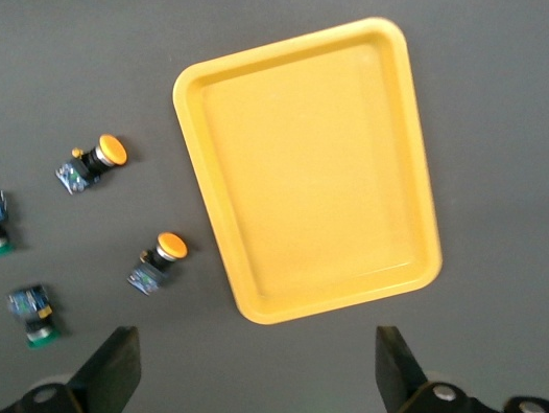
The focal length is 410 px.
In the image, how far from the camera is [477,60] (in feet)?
1.534

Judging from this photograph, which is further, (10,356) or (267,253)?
(10,356)

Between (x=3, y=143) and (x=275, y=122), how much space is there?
1.092 feet

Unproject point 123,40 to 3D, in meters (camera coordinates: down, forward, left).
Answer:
(-0.190, 0.457, 0.173)

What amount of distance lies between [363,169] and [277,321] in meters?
0.226

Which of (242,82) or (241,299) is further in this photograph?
(241,299)

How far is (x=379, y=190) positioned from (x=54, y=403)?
45.7 centimetres

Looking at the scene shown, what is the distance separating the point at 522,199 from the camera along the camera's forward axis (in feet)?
1.697

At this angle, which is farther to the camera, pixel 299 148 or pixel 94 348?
pixel 94 348

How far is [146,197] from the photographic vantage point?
1.678ft

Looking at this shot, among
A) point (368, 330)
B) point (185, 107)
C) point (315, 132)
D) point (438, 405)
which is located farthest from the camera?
point (368, 330)

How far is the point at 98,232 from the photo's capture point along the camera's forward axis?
1.719 ft

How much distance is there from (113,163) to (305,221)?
9.63 inches

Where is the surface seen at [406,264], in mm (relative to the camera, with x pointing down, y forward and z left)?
(77, 540, -177)

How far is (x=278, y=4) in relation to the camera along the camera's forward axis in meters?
0.448

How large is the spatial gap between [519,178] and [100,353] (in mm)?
536

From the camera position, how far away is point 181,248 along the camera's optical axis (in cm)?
51.4

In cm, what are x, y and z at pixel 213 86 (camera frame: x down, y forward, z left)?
(-14.1, 47.3, 7.2)

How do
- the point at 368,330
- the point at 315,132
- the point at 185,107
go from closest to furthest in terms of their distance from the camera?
the point at 185,107 → the point at 315,132 → the point at 368,330

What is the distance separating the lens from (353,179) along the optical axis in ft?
1.666

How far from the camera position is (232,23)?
454mm

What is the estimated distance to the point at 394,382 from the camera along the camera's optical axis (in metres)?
0.125

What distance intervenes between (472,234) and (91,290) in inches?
20.29
